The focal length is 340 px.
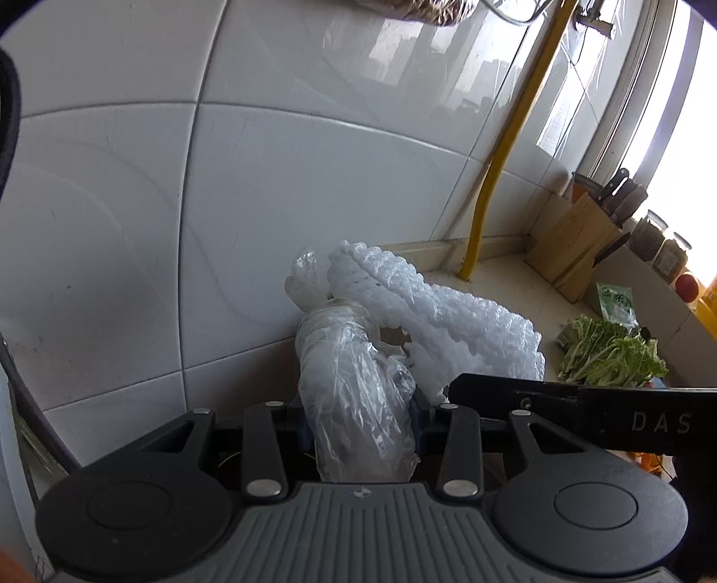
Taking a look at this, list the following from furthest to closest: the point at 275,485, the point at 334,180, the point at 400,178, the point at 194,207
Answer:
the point at 400,178 → the point at 334,180 → the point at 194,207 → the point at 275,485

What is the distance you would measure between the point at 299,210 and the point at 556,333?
457 mm

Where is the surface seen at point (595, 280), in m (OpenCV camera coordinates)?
(0.585, -0.066, 0.672)

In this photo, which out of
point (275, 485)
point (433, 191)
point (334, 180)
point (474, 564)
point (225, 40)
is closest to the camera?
point (474, 564)

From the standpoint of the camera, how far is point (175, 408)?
33.7 centimetres

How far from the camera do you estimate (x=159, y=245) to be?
0.711ft

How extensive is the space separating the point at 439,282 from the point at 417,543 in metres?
0.45

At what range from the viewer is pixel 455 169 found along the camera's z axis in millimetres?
402

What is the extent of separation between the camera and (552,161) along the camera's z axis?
0.60 meters

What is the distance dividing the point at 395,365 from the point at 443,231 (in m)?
0.40

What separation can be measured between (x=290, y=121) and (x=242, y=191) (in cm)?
6.6

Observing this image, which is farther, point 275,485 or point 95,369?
point 95,369

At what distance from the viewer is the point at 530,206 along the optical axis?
66.6cm

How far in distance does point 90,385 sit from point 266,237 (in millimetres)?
226

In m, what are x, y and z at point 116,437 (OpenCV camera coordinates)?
(-0.283, 0.151, 0.289)

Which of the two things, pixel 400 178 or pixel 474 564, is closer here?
pixel 474 564

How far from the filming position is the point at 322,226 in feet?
1.06

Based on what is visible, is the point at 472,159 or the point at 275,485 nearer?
the point at 275,485

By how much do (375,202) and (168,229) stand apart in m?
0.22

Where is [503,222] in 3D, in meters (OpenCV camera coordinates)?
(0.297, -0.174, 0.624)

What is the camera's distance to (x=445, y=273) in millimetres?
506

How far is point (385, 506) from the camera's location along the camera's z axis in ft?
0.18

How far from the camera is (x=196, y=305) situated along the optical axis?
27.7 centimetres
